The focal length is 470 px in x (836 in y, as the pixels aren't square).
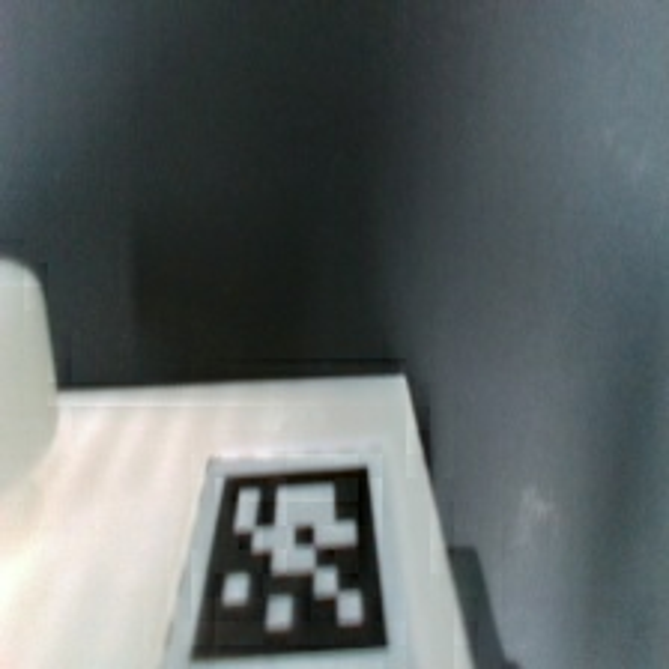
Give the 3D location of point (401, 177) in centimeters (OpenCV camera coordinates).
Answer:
(1.0, -1.3, 7.4)

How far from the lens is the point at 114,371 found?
0.259 feet

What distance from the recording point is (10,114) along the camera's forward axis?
70 millimetres

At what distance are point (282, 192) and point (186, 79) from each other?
0.017 metres

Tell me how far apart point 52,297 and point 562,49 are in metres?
0.083

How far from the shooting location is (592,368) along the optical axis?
8.3cm

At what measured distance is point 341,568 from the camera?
60 millimetres

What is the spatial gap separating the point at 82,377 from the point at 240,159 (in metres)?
0.034

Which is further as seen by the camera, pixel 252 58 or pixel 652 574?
pixel 652 574

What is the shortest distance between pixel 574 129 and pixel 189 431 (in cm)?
6.8

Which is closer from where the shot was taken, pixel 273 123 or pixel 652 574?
pixel 273 123

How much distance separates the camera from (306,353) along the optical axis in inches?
3.14

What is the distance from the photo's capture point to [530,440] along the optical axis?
8.5cm

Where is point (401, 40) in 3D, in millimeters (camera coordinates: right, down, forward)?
(9, -24, 70)

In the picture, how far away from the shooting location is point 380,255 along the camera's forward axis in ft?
0.252

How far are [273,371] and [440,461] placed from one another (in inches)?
1.23

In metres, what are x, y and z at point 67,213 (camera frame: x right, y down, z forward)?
(-0.042, -0.010, 0.073)

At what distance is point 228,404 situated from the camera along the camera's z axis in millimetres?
78

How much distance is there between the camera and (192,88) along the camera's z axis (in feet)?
0.231

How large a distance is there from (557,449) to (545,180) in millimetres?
28
